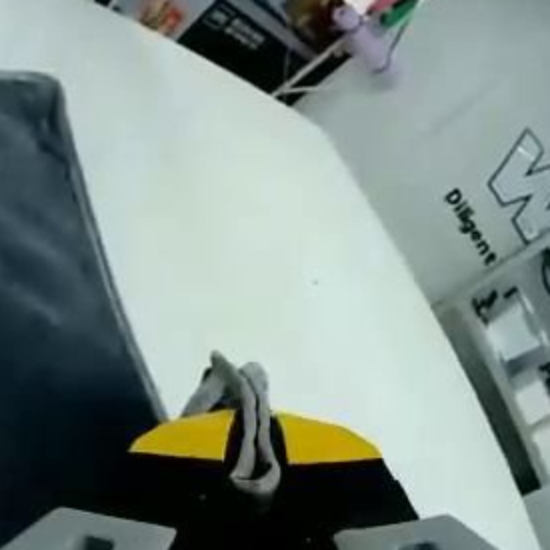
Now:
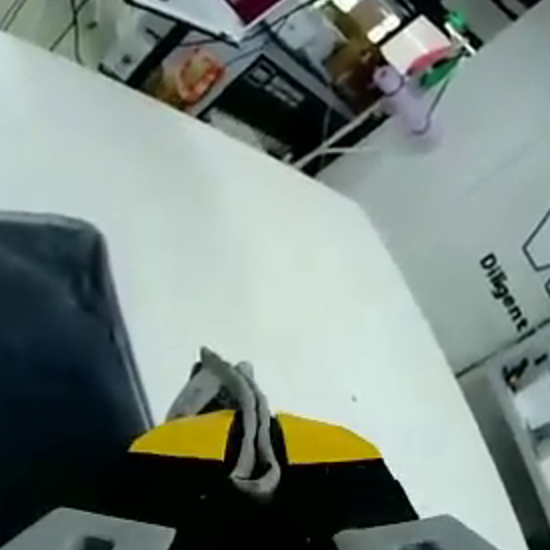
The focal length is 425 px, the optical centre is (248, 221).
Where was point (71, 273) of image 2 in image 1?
[31, 119]
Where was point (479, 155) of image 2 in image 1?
[440, 92]
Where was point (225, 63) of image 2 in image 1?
[184, 7]
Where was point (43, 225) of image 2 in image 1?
[8, 80]
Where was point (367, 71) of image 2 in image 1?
[326, 12]
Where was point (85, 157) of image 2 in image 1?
[47, 46]
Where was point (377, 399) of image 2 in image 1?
[340, 289]
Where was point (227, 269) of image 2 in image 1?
[182, 149]
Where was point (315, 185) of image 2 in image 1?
[279, 106]
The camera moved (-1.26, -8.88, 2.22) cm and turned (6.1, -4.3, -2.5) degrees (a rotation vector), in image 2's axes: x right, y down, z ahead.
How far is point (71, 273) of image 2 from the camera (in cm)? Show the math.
Same point in image 1: (31, 119)
Lens distortion: too large to triangulate
Depth ≈ 28.1 cm
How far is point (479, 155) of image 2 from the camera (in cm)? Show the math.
Same point in image 1: (440, 92)
Lens distortion: too large to triangulate
Depth ≈ 237.6 cm
